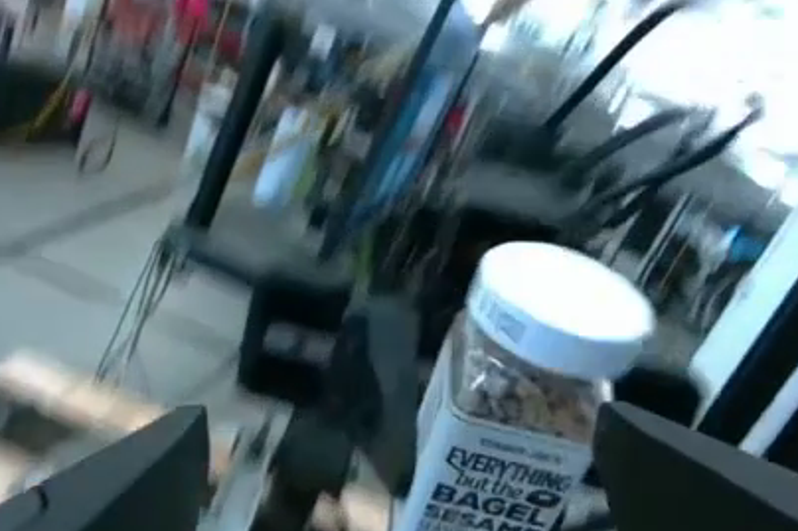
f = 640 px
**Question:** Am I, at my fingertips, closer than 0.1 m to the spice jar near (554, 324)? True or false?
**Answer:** true

